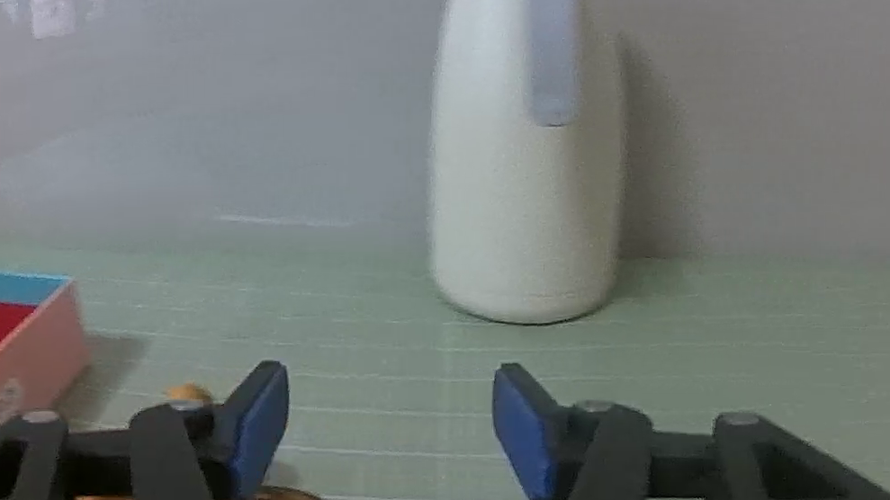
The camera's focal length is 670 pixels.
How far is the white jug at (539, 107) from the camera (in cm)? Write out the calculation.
True size ≈ 12.4 cm
Opposite edges: (433, 106), (623, 108)
Apparent size = √((623 − 433)² + (108 − 106)²) = 190 px
Depth = focal length × true size / apparent size = 670 × 12.4 / 190 = 43.7 cm
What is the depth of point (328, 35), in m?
0.527
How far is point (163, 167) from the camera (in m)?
0.582
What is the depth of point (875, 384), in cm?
33.1
